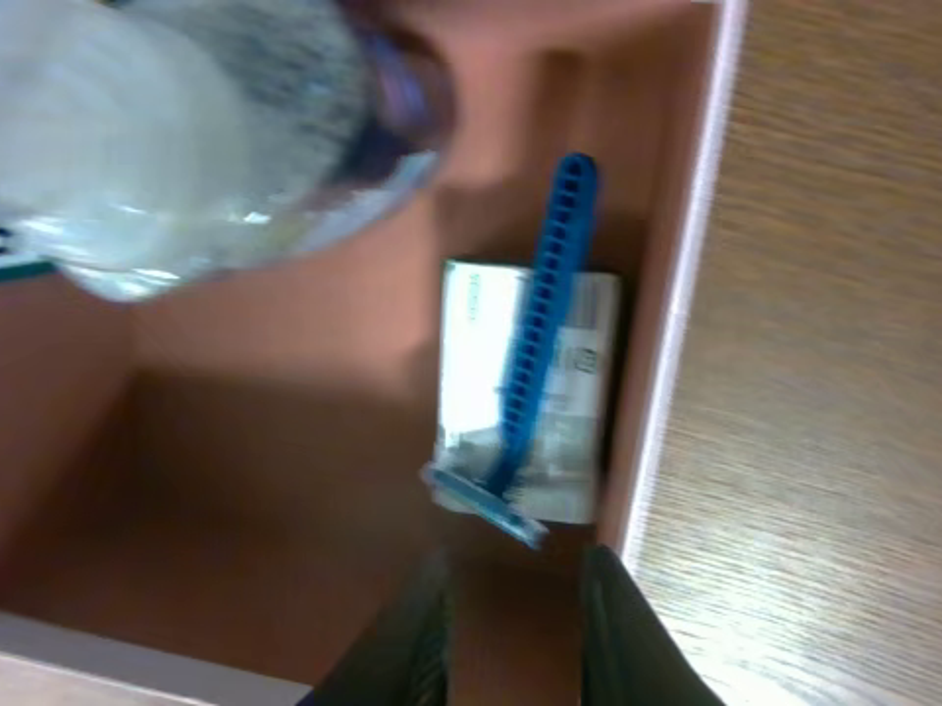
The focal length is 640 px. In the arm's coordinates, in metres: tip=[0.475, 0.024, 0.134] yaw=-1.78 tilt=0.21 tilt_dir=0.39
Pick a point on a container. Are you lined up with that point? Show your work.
Container: pixel (173, 512)
Going straight down, the gripper lands at: (541, 376)
Error right in the picture ≈ -0.152 m
Error up in the picture ≈ -0.073 m
Picture right, in the arm's axes = (cos(yaw), sin(yaw)) = (cos(-1.78), sin(-1.78)) = (-0.208, -0.978)
Picture up, in the arm's axes = (-sin(yaw), cos(yaw)) = (0.978, -0.208)
Move = error right × picture right + error up × picture up = -0.152 × (-0.208, -0.978) + (-0.073) × (0.978, -0.208) = (-0.040, 0.164) m
Goal = tip + move = (0.475, 0.024) + (-0.040, 0.164) = (0.435, 0.188) m
Length of the move = √((-0.040)² + 0.164²) = 0.169 m
Lined up (within 0.02 m)? 0.169 ≥ 0.02, so no
